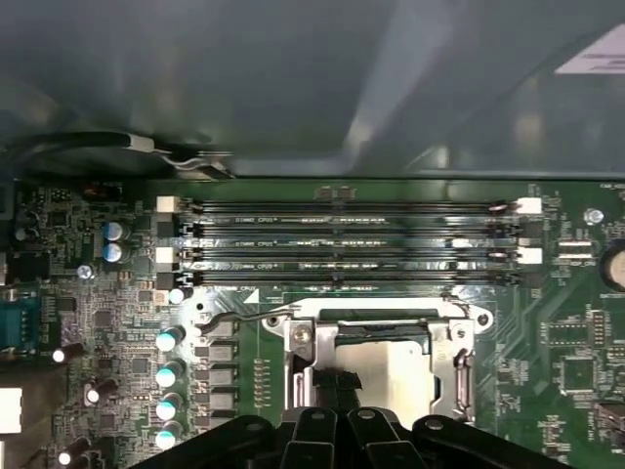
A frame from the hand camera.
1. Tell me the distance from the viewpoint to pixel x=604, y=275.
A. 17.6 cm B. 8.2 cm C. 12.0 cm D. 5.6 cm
A
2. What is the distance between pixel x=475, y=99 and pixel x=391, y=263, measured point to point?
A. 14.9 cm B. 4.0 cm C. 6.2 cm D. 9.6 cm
D
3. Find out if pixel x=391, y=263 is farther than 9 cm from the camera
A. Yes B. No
A
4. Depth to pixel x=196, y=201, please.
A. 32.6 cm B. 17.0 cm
B
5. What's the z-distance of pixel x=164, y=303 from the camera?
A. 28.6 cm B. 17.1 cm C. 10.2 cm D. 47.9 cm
B
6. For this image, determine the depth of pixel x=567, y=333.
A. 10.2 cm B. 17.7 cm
B
